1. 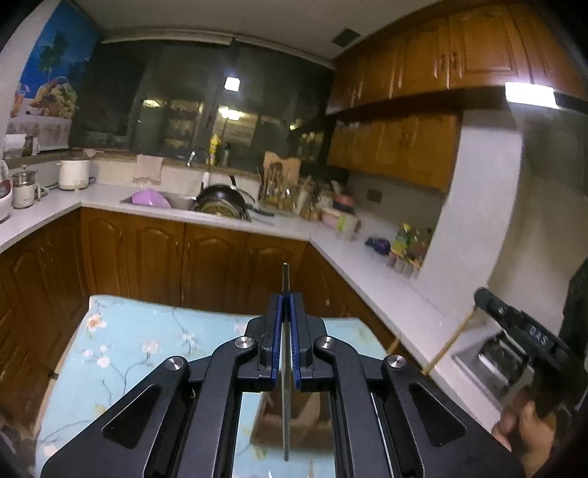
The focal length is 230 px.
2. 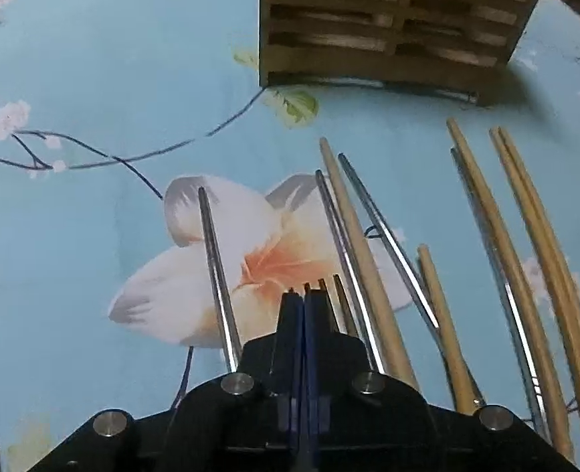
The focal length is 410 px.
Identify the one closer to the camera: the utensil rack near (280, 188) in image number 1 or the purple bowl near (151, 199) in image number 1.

the purple bowl

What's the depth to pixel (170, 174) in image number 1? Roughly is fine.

1.5m

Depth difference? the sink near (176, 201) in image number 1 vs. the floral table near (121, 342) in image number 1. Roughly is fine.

1.1m

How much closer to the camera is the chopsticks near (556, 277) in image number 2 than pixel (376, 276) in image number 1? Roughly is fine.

0.8m

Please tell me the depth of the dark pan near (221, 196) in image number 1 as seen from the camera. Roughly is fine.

1.3m

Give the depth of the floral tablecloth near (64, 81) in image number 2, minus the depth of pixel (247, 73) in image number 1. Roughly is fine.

-1.3m

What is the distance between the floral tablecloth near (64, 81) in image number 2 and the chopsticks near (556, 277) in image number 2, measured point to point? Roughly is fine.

0.3m

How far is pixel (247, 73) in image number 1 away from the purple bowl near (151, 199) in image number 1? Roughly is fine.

1.3m

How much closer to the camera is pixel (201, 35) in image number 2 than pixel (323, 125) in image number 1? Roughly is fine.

1.6m

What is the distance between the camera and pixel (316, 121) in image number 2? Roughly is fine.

0.2m

